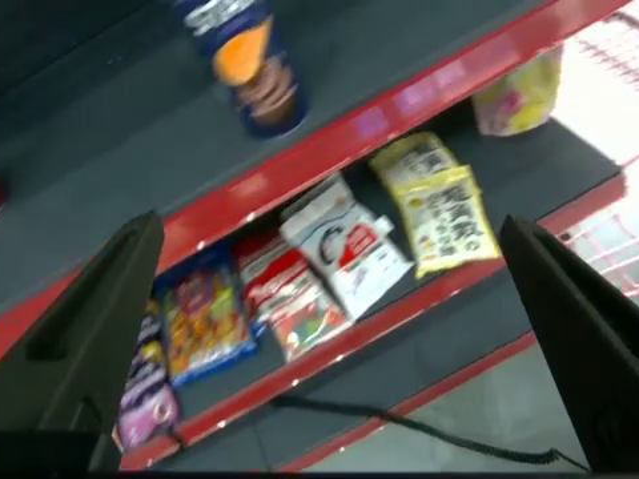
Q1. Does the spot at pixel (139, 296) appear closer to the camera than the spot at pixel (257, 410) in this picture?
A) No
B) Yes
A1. B) Yes

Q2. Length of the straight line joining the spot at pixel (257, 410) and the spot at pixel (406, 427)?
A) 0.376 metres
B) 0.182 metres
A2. A) 0.376 metres

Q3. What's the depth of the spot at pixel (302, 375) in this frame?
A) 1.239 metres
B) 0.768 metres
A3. B) 0.768 metres

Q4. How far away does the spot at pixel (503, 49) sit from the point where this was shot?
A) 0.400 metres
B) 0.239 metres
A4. A) 0.400 metres

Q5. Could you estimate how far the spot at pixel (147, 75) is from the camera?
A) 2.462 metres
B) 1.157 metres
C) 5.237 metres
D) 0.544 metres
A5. D) 0.544 metres

